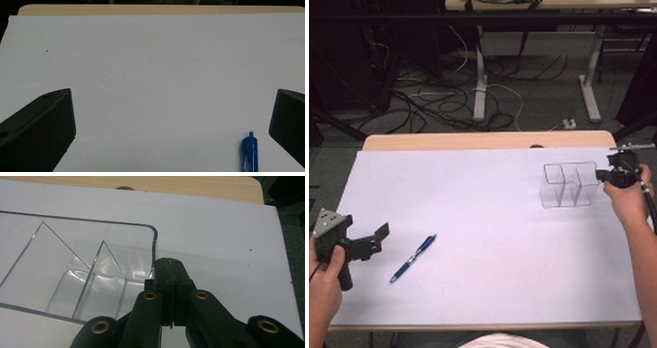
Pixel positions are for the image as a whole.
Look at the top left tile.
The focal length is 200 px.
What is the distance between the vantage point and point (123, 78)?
10.15 inches

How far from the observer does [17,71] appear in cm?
24.2

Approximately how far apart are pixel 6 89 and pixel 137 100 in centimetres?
14.0

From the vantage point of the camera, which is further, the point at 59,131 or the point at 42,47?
the point at 42,47

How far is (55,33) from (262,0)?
4.525 ft

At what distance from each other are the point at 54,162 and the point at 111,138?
120mm

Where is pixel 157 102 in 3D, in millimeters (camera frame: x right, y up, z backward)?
(6, -20, -235)

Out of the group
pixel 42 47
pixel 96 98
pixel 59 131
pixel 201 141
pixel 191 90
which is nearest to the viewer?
pixel 59 131

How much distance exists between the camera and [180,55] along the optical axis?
31.4cm

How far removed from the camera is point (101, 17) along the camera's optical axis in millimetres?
370

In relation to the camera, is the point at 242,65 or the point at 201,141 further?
the point at 242,65

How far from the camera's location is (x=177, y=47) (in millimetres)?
330

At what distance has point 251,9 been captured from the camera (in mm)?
547

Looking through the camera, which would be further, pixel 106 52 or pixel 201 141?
pixel 106 52

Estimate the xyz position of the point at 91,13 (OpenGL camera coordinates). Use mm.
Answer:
(-121, 144, -409)

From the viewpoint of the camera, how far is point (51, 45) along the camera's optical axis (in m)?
0.289

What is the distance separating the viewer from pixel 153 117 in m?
0.218

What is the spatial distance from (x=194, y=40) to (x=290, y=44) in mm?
209

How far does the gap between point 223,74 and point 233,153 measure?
0.424 ft

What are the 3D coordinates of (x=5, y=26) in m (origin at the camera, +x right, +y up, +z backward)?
(-0.912, 0.368, -1.277)

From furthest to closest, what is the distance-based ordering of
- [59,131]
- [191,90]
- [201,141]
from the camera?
1. [191,90]
2. [201,141]
3. [59,131]

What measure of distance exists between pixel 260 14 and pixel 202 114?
0.397 metres

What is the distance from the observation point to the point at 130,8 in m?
0.450
